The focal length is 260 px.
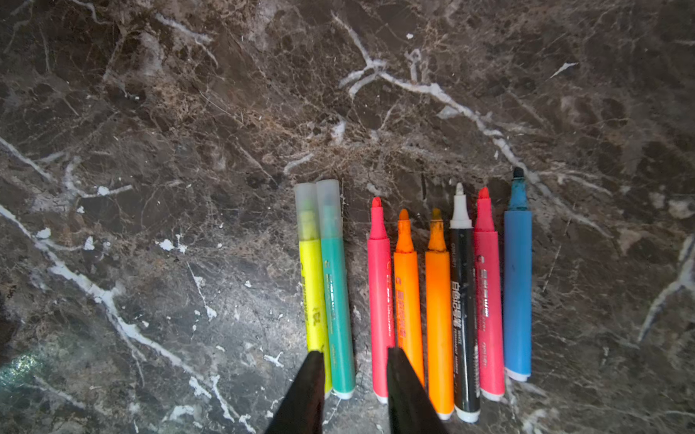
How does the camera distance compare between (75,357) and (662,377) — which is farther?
(75,357)

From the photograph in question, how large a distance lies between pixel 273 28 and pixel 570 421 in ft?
1.046

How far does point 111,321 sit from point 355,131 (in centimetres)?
22.5

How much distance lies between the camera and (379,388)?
166 millimetres

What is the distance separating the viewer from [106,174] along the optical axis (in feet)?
0.657

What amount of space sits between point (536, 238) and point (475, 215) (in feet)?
0.138

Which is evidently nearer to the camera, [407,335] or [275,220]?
[407,335]

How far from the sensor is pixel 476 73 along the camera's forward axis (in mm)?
170

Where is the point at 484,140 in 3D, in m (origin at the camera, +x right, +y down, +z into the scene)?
(0.091, -0.047, 0.170)

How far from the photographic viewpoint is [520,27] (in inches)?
6.59

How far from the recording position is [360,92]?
17.9 cm

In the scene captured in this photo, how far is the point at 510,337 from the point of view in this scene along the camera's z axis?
0.157 m

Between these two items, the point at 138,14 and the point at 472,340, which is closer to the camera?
the point at 472,340

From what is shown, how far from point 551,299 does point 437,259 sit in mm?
82

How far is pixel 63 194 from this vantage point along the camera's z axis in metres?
0.204

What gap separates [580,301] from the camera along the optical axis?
164 millimetres

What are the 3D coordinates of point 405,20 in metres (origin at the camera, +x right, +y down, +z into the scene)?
(0.040, -0.125, 0.176)

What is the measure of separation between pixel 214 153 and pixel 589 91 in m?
0.257

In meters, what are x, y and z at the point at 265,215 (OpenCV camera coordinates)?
(-0.058, -0.001, 0.187)

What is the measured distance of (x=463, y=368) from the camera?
0.159 metres

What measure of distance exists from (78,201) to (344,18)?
235 millimetres
